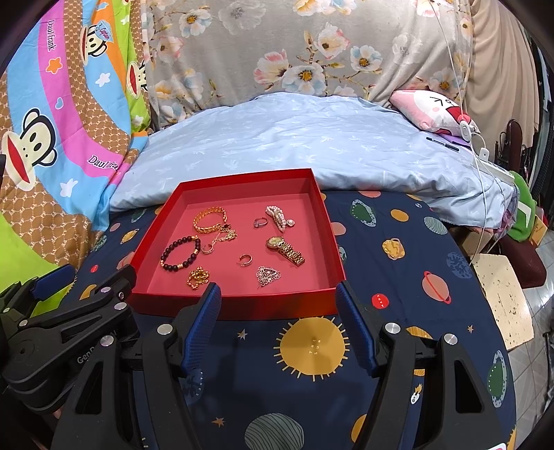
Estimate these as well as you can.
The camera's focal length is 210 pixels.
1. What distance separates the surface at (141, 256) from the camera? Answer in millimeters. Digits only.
235
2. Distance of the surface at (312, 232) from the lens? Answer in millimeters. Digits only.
298
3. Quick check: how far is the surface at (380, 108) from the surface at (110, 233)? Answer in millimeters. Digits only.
1179
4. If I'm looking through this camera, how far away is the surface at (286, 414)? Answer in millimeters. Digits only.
131
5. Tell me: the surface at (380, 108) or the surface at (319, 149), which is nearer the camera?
surface at (319, 149)
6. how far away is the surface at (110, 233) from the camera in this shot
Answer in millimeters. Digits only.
355
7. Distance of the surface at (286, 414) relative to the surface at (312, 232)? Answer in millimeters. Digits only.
230
